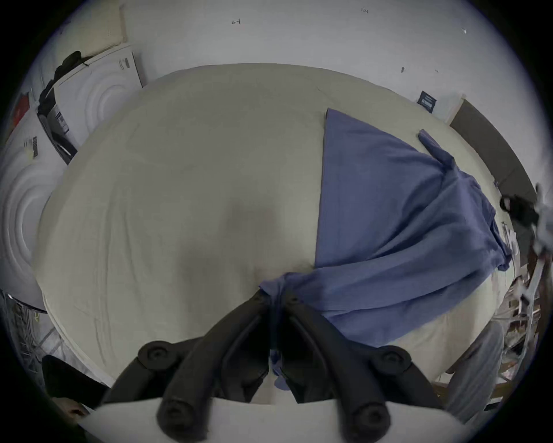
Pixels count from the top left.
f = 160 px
[request] I'd like the distance from the camera to the spot at (386, 156). Tell me briefly.
[reply] The spot at (386, 156) sits about 20.5 centimetres away.
[request] What is the direct line distance between the blue cloth seen at (388, 240) and the spot at (249, 123)? Tell me briefly.
[reply] I'd say 25.1 centimetres.
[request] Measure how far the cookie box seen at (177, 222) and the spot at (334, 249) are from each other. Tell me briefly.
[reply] I can't spot any cookie box.
[request] Which one is more distant from the lens: the spot at (154, 267) or the spot at (286, 176)? Tell me briefly.
[reply] I think the spot at (286, 176).
